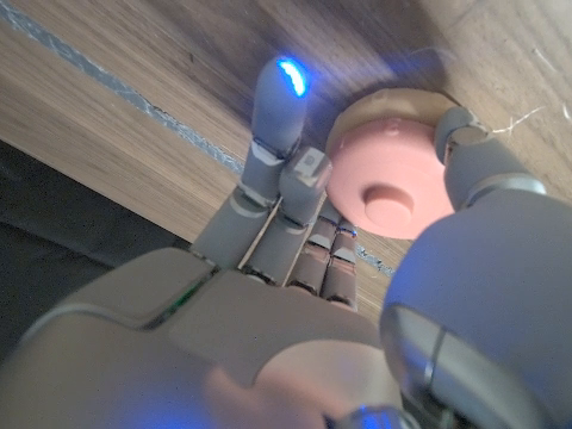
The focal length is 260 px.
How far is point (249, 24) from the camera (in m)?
0.13
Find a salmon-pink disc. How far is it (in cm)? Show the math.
Position in the image: (387, 192)
Edge pixels: (373, 120), (397, 237)
Apparent span = √((397 − 373)² + (237 − 120)²) = 119 px
Real span ≈ 6.6 cm
Distance = focal length × real span / apparent span = 260 × 6.6 / 119 = 14.4 cm
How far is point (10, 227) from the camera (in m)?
0.34
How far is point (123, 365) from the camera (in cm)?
4.8
